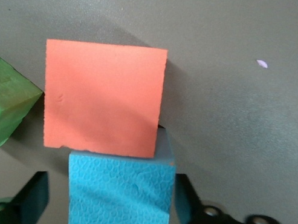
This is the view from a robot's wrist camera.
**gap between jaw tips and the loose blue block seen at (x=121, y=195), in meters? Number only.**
0.033

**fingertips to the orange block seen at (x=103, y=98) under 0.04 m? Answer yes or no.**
No.

